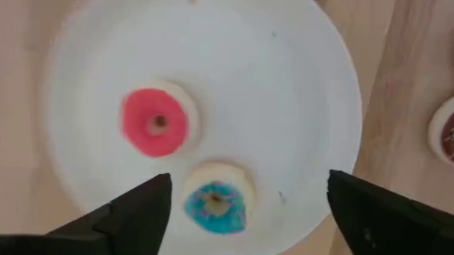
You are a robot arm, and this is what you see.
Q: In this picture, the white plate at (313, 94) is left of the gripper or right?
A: right
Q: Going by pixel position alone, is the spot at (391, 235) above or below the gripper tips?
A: below
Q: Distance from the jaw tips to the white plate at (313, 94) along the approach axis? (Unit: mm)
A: around 57 millimeters
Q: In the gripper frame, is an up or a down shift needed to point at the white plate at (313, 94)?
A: up
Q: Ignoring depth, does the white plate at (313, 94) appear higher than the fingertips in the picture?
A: yes
